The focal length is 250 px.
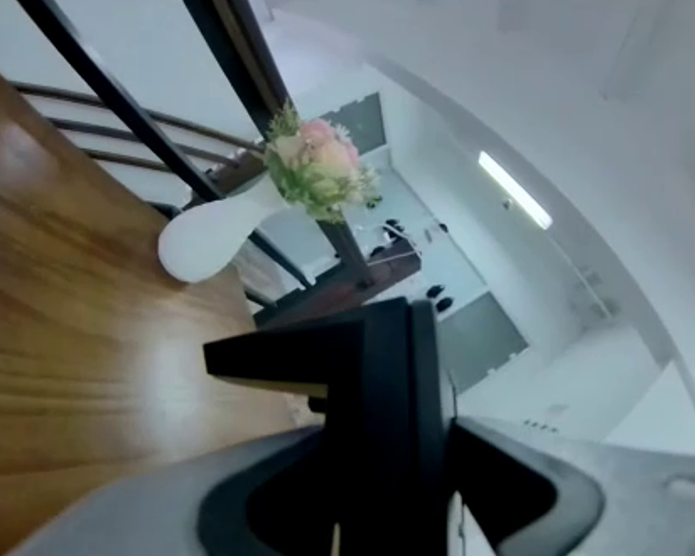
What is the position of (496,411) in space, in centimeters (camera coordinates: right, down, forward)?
(162.2, 149.4, 228.5)

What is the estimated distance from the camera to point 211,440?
0.272m

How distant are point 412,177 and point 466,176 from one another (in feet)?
2.945

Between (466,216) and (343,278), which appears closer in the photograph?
(343,278)

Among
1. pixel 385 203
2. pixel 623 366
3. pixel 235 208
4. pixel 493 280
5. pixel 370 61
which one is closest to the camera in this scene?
pixel 235 208

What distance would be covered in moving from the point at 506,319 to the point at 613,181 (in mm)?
2344

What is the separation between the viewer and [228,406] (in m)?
0.343

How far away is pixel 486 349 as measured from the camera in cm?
299.7

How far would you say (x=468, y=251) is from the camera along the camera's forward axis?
3.423 m

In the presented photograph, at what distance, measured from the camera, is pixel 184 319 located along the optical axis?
0.372m

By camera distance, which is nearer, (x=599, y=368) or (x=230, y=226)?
(x=230, y=226)

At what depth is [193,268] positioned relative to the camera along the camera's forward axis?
0.396m

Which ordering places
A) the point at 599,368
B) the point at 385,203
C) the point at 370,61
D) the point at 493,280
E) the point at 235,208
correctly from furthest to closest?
the point at 385,203
the point at 493,280
the point at 370,61
the point at 599,368
the point at 235,208

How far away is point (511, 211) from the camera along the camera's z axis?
10.717ft

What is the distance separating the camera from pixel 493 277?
3.208 m

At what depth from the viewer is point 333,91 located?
2.967 metres

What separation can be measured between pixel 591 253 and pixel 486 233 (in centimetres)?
233.5

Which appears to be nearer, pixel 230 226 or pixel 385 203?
pixel 230 226

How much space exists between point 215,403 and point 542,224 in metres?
3.460

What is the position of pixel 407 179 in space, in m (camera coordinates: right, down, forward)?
(0.973, -1.687, 4.104)

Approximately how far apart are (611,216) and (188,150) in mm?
2997

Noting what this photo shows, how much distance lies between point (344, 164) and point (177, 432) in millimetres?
377

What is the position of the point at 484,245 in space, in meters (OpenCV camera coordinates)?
(1.983, -0.511, 3.365)
